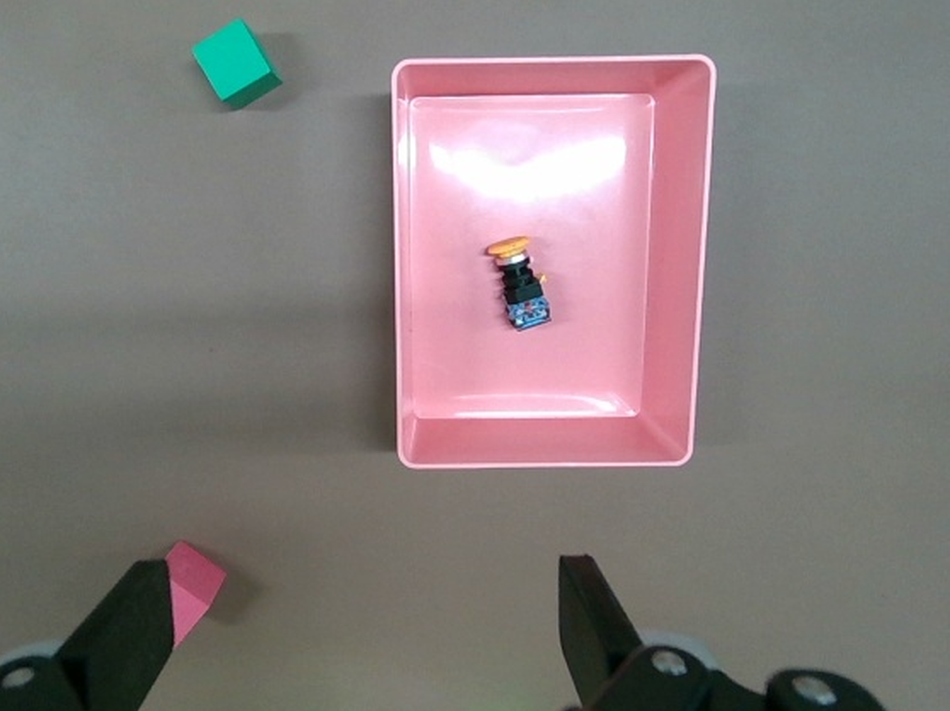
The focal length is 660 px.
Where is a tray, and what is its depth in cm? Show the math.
Location: (542, 444)
Edge pixels: (553, 59), (559, 467)
Apparent size = sqrt((559 - 553)**2 + (467 - 59)**2) = 408 px
Physical size ~ 32.5 cm
Distance = focal length * physical size / apparent size = 660 * 32.5 / 408 = 52.6 cm
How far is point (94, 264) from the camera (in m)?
0.617
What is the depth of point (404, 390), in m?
0.568
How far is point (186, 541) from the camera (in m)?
0.666
